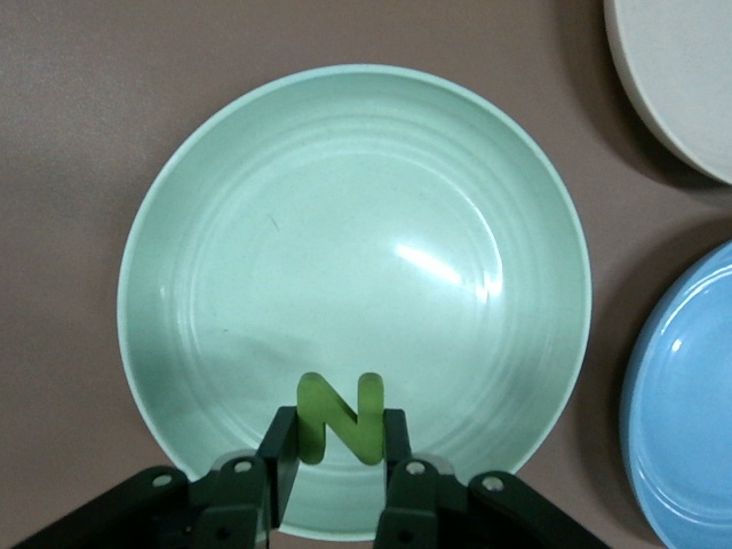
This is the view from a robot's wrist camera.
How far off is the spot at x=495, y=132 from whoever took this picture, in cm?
~18.8 centimeters
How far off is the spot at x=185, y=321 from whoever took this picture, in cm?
~18.2 centimeters
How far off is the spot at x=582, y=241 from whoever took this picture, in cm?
~19.8 centimeters
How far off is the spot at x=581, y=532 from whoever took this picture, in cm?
~9.3 centimeters
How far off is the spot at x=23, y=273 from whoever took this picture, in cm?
~18.1 centimeters
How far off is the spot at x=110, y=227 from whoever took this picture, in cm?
~18.5 centimeters
